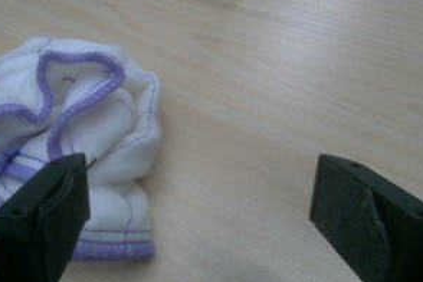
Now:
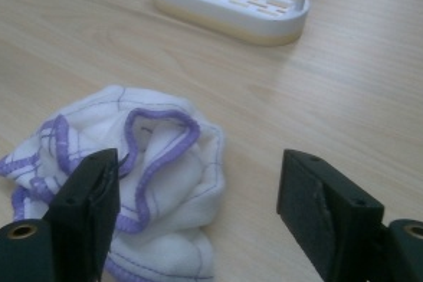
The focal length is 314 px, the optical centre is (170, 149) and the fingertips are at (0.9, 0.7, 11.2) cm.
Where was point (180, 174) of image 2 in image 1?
[104, 123]
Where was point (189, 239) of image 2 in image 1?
[120, 193]
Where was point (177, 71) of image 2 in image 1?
[119, 24]
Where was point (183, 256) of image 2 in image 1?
[110, 210]
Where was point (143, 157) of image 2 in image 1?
[61, 107]
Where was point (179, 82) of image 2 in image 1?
[120, 36]
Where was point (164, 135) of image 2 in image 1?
[87, 83]
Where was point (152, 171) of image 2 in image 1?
[66, 117]
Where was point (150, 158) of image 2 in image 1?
[67, 107]
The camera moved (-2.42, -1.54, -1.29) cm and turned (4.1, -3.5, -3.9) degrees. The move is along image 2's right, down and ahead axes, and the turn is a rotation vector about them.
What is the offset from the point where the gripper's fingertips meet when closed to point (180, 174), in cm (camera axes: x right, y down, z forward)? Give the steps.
Same point in image 1: (104, 123)
Lens distortion: small
With the camera's turn undone = (104, 123) rotated by (-4.1, 3.5, 3.9) degrees = (125, 142)
Parallax in x = 125 - 180 = -55 px
Pixels from centre = 125 - 170 = -45 px
Depth = (focal length * move right - pixels from centre * move ahead) / parallax = (314 * (-2.42) - (-45) * (-1.29)) / (-55) = (-759.88 - 58.05) / (-55) = -817.93 / (-55) = 14.9 cm
Right of the camera = (x - centre x) * depth / focal length = (180 - 170) * 14.9 / 314 = 0.5 cm
Down from the camera = (y - centre y) * depth / focal length = (174 - 149) * 14.9 / 314 = 1.2 cm
Offset = (right, down, depth) - fingertips = (0.5, 1.2, 14.9) - (0.9, 0.7, 11.2) = (-0.4, 0.5, 3.7) cm
Is that point where the fingertips would close? no
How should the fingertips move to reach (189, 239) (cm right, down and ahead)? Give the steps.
Same point in image 1: (120, 193)
Lens distortion: small
With the camera's turn undone = (120, 193) rotated by (-4.1, 3.5, 3.9) degrees = (135, 213)
Parallax in x = 135 - 189 = -54 px
Pixels from centre = 135 - 170 = -35 px
Depth = (focal length * move right - pixels from centre * move ahead) / parallax = (314 * (-2.42) - (-35) * (-1.29)) / (-54) = (-759.88 - 45.15) / (-54) = -805.03 / (-54) = 14.9 cm
Right of the camera = (x - centre x) * depth / focal length = (189 - 170) * 14.9 / 314 = 0.9 cm
Down from the camera = (y - centre y) * depth / focal length = (239 - 149) * 14.9 / 314 = 4.3 cm
Offset = (right, down, depth) - fingertips = (0.9, 4.3, 14.9) - (0.9, 0.7, 11.2) = (0.0, 3.6, 3.7) cm
Is that point where the fingertips would close? no
